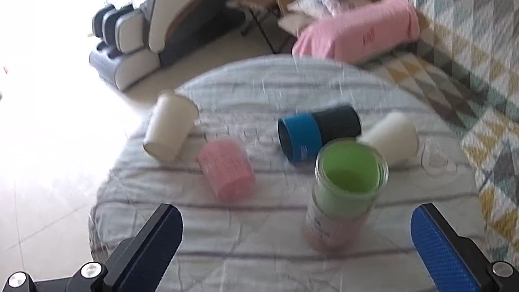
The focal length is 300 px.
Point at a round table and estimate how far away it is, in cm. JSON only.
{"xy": [252, 280], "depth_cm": 30.3}
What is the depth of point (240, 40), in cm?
209.9
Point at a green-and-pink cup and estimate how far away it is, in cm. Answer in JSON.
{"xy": [345, 196], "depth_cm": 24.6}
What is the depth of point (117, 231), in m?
0.331
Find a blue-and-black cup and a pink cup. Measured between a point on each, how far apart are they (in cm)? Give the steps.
Blue-and-black cup: pixel (317, 132), depth ≈ 40.3 cm
Pink cup: pixel (225, 168), depth ≈ 35.5 cm
Offset across the image ≈ 12.2 cm
Depth offset = 40.3 − 35.5 = 4.8 cm
Straight-line distance = √(offset across the image² + depth offset²) = √(12.2² + 4.8²) = 13.1 cm
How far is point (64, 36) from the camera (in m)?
2.104
